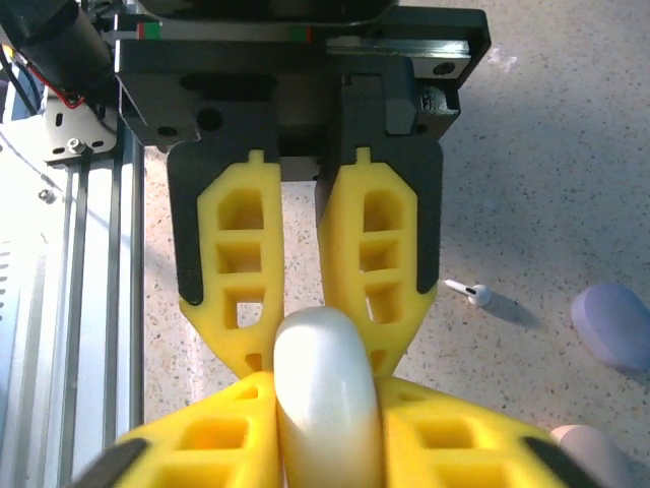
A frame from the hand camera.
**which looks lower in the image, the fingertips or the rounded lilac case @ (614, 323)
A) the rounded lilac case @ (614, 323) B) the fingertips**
B) the fingertips

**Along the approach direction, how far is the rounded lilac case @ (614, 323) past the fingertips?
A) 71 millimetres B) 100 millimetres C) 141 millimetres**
C) 141 millimetres

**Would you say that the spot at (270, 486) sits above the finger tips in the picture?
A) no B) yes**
A) no

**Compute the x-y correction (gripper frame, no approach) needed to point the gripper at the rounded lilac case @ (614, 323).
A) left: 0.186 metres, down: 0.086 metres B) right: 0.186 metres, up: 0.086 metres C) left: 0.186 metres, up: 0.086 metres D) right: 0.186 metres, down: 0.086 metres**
D) right: 0.186 metres, down: 0.086 metres

